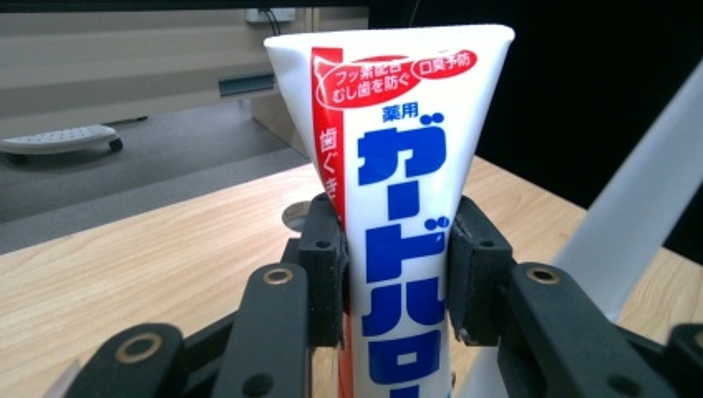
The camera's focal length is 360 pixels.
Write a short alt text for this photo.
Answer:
A black robotic gripper holds a white tube with blue and red Japanese text above a light wood surface.
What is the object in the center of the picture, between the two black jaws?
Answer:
a toothpaste tube
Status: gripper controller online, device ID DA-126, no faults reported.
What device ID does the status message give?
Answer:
DA-126
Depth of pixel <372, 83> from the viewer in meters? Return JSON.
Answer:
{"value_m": 0.08}
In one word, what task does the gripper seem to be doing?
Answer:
Grasping
